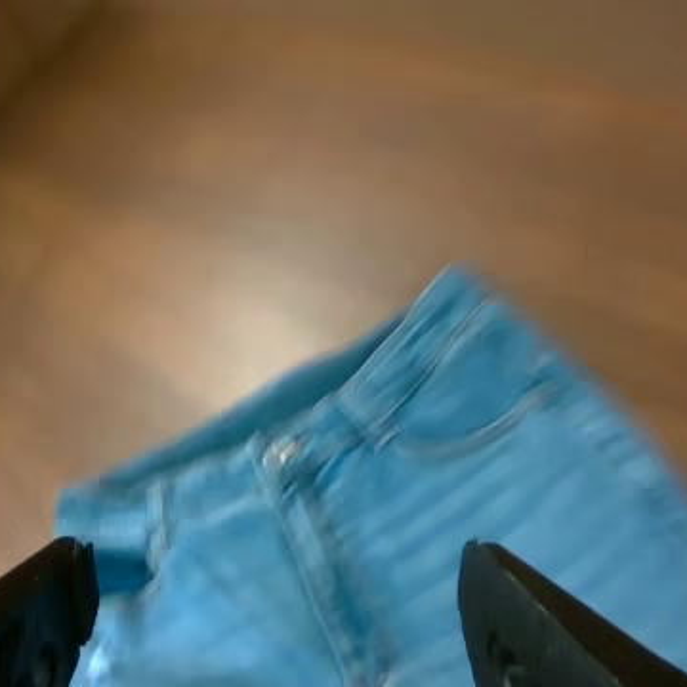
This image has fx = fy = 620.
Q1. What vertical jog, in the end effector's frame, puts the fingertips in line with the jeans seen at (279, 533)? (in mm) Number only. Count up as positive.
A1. -226

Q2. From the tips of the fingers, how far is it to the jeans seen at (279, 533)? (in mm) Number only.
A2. 345

